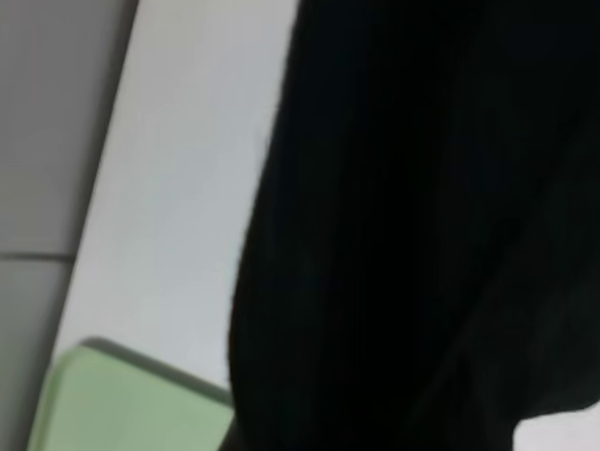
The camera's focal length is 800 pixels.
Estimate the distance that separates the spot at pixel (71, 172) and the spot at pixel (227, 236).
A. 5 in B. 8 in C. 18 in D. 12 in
A
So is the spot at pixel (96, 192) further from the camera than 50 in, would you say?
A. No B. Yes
A
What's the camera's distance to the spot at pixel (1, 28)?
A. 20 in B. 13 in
A
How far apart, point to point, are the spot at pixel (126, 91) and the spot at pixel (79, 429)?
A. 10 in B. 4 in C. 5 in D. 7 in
A
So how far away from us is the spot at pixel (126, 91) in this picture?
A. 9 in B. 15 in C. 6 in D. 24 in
D
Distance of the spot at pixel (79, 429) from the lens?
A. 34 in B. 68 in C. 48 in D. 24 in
D
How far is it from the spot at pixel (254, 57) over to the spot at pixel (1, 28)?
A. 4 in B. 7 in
B
